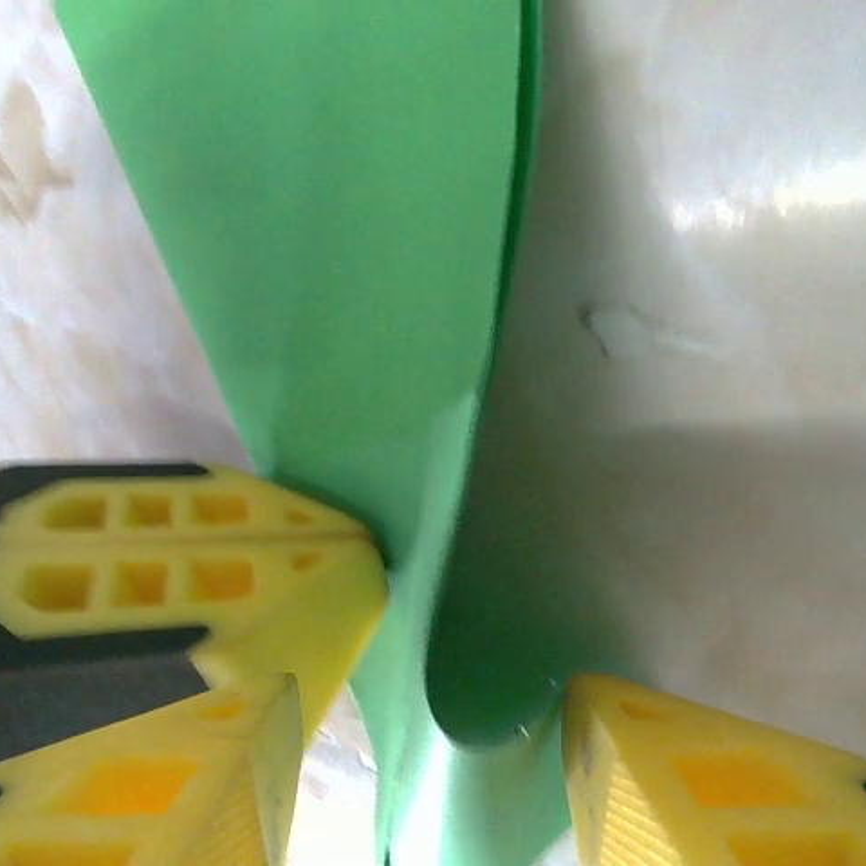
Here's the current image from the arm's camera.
In the end effector's frame, what displacement reaches the green sheet @ x=325, y=154?
=> Left: 1.6 cm, up: 6.5 cm, forward: 4.8 cm.
